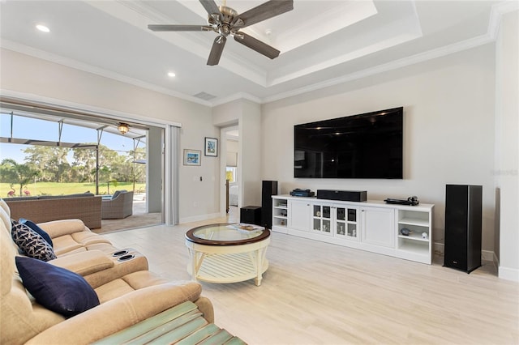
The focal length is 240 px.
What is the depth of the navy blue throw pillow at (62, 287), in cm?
102.0
